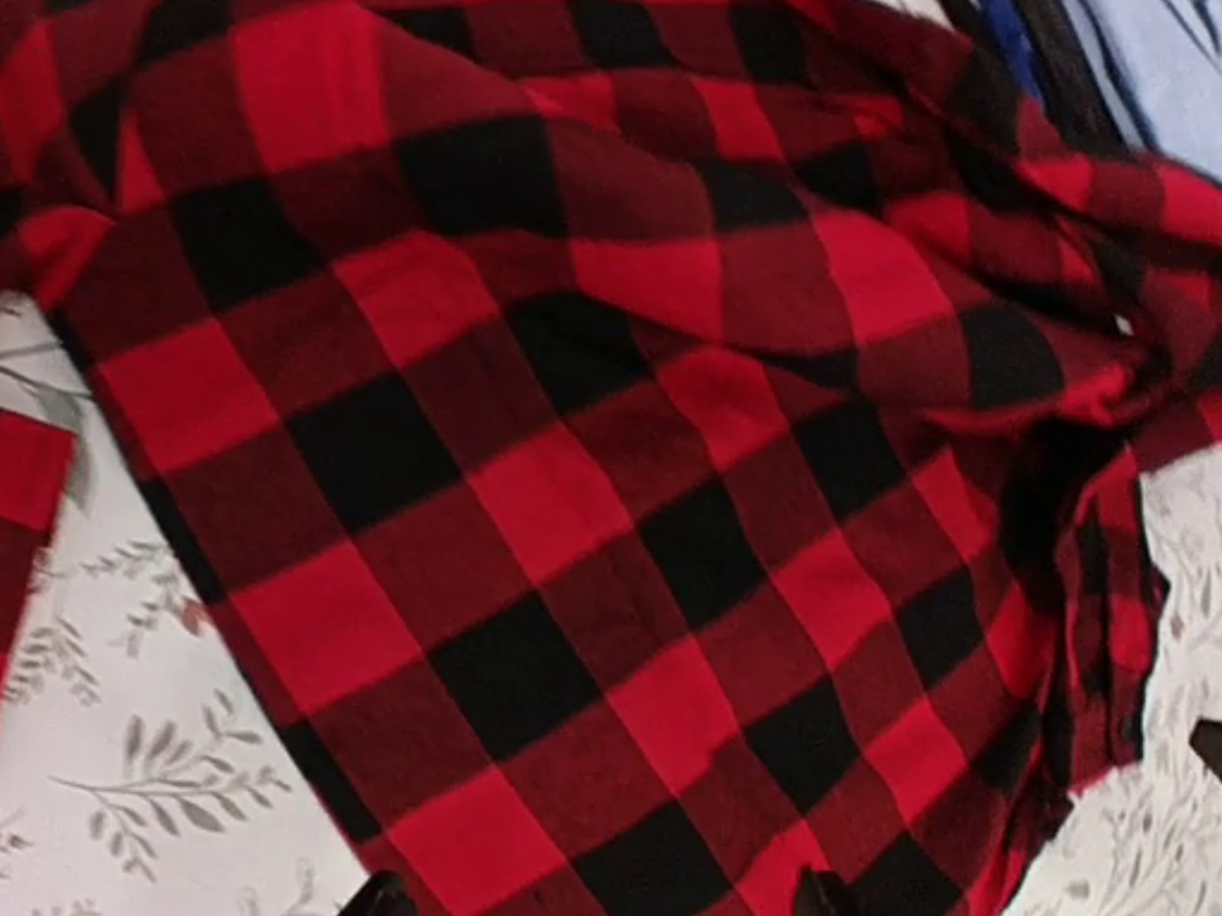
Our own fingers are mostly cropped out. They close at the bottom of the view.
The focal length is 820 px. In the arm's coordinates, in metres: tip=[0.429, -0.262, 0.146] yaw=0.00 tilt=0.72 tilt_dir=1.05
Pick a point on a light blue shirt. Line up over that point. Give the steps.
Light blue shirt: pixel (1187, 89)
Going straight down, the gripper lands at: (409, 752)
Error right in the image ≈ 0.340 m
Error up in the image ≈ 0.291 m
Image right, in the arm's axes = (cos(yaw), sin(yaw)) = (cos(0.00), sin(0.00)) = (1.000, 0.000)
Image up, in the arm's axes = (-sin(yaw), cos(yaw)) = (0.000, 1.000)
Move = error right × image right + error up × image up = 0.340 × (1.000, 0.000) + 0.291 × (0.000, 1.000) = (0.340, 0.291) m
New position = tip + move = (0.429, -0.262) + (0.340, 0.291) = (0.769, 0.029) m
Length of the move = √(0.340² + 0.291²) = 0.448 m
Lined up before moving (within 0.02 m)? 0.448 ≥ 0.02, so no
